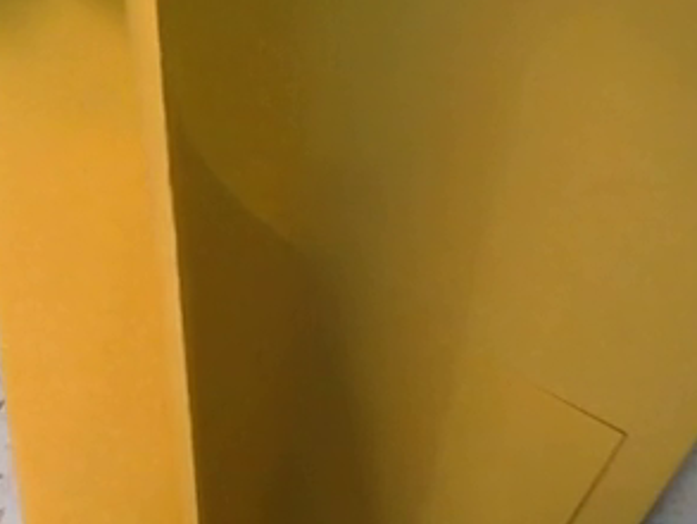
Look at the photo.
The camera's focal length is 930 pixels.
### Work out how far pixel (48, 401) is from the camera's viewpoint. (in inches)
4.0 inches

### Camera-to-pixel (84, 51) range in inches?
4.3 inches

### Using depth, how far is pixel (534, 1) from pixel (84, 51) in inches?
2.0 inches

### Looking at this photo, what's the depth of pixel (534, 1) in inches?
3.9 inches

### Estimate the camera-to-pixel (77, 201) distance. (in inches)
4.2 inches

